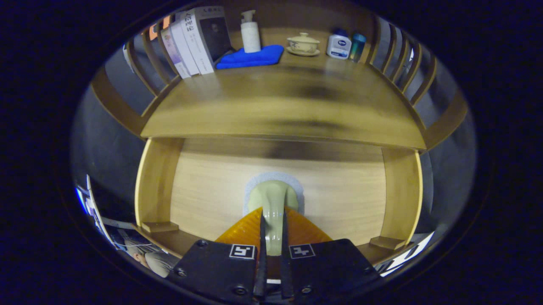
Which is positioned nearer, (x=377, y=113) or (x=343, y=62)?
(x=377, y=113)

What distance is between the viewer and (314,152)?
0.265 meters

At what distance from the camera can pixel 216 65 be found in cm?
22.3

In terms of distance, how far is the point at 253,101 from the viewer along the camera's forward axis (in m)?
0.173

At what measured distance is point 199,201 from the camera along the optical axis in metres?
0.234

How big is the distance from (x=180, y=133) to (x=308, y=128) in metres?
0.172

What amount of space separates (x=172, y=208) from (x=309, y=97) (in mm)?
376

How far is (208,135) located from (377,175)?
32.1 centimetres

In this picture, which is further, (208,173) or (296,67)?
(208,173)

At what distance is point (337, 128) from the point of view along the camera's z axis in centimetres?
14.8

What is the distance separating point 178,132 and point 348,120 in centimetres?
23.5

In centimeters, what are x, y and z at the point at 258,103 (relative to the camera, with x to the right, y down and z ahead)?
(-2.2, -7.9, 17.1)

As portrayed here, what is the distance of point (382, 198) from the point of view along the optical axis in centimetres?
20.7

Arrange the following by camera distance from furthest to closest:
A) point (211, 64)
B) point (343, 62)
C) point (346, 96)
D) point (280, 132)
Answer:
1. point (343, 62)
2. point (211, 64)
3. point (346, 96)
4. point (280, 132)

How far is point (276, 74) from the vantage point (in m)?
0.206

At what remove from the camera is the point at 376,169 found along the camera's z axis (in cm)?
23.5

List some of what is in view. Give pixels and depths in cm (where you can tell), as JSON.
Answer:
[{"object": "lidded tea bowl", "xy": [302, 43]}, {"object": "countertop stand leaning books", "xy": [193, 42]}, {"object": "pale green knob handle", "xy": [272, 192]}, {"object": "white lotion bottle", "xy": [338, 45]}, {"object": "folded blue cloth", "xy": [250, 57], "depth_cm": 21.6}, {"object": "white pump bottle", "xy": [250, 34]}]

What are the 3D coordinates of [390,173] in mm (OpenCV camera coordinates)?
(244, 46, 206)
